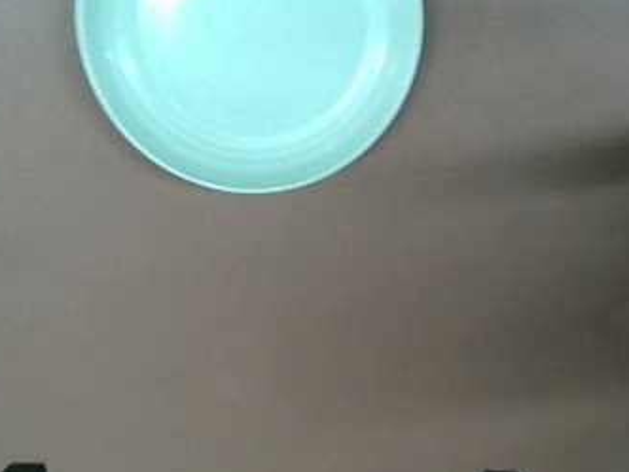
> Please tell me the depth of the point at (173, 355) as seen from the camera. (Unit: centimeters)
51.8 cm
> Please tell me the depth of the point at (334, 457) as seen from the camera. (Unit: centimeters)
55.5 cm
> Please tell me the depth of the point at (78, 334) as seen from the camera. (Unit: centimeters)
50.7 cm
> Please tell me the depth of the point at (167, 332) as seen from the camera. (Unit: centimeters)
51.1 cm
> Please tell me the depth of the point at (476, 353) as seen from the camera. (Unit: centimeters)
53.4 cm
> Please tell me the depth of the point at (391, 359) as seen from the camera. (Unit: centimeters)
53.0 cm
